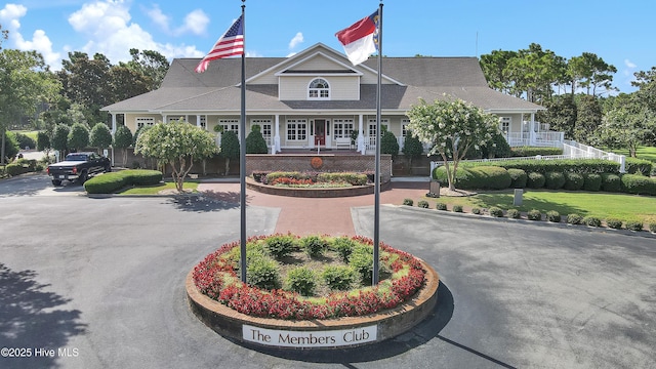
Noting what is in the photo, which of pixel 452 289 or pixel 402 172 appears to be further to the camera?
pixel 402 172

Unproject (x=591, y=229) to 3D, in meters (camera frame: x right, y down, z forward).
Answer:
(8.98, 1.52, 14.89)

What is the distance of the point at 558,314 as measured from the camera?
837 centimetres

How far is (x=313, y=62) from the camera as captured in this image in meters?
30.9

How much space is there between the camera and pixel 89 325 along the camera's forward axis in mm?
7648

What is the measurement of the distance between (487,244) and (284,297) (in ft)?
25.0

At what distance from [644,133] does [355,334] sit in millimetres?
34936

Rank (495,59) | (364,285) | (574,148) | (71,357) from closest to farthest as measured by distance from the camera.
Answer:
1. (71,357)
2. (364,285)
3. (574,148)
4. (495,59)

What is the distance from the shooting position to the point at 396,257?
10.3 m

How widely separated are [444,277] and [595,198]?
46.3 ft

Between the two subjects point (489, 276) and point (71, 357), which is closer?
point (71, 357)

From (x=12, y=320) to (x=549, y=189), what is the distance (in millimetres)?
22783

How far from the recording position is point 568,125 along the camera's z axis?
4553 cm

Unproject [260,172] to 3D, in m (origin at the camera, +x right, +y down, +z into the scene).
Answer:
(-3.68, -0.65, 24.02)

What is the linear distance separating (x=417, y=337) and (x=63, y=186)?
898 inches

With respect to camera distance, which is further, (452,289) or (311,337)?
(452,289)

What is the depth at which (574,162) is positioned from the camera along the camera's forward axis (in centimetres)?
2331

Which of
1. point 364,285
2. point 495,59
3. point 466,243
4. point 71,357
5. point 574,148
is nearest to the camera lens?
point 71,357

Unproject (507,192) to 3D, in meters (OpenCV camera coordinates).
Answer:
(8.88, 0.38, 21.59)

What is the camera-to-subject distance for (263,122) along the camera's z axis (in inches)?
1236

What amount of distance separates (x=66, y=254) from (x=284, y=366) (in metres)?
7.97

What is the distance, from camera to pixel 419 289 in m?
8.70

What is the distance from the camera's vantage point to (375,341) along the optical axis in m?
7.33
